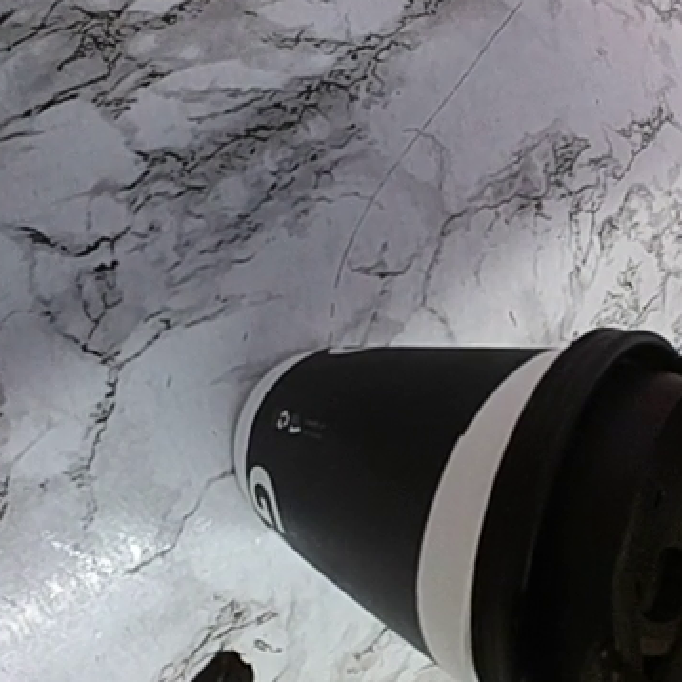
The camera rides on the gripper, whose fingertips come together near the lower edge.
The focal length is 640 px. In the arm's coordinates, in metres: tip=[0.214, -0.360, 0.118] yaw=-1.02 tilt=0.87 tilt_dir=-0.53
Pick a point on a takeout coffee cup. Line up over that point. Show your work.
Takeout coffee cup: pixel (362, 494)
Where the gripper would land: (142, 521)
Gap right in the image ≈ 0.021 m
Gap up in the image ≈ 0.020 m
Image right, in the arm's axes = (cos(yaw), sin(yaw)) = (cos(-1.02), sin(-1.02)) = (0.523, -0.852)
Image up, in the arm's axes = (-sin(yaw), cos(yaw)) = (0.852, 0.523)
Move = gap right × image right + gap up × image up = 0.021 × (0.523, -0.852) + 0.020 × (0.852, 0.523) = (0.028, -0.007) m
Target = tip + move = (0.214, -0.360) + (0.028, -0.007) = (0.242, -0.367) m
Distance to move = √(0.028² + (-0.007)²) = 0.029 m
Lined up before moving (within 0.02 m)? 0.029 ≥ 0.02, so no
